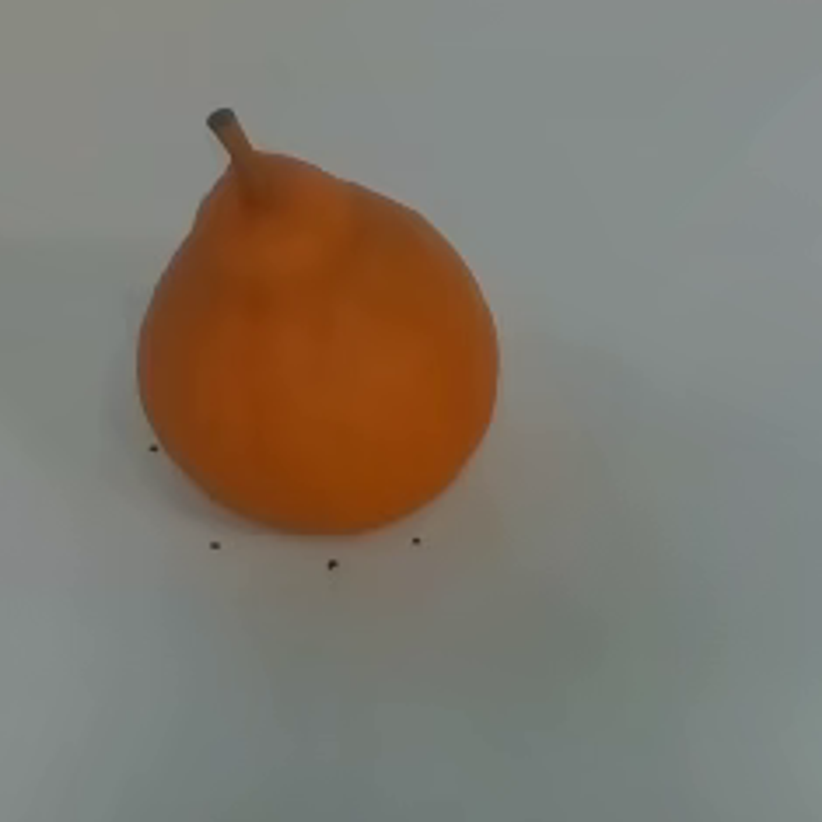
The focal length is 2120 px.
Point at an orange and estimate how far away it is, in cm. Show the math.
Position in the image: (320, 348)
Edge pixels: (161, 276), (479, 446)
Apparent size = sqrt((479 - 161)**2 + (446 - 276)**2) = 361 px
True size ~ 8.0 cm
Distance = focal length * true size / apparent size = 2120 * 8.0 / 361 = 47.0 cm
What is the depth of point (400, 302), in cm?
45.7
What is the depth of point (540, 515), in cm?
48.2
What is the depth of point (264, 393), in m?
0.452
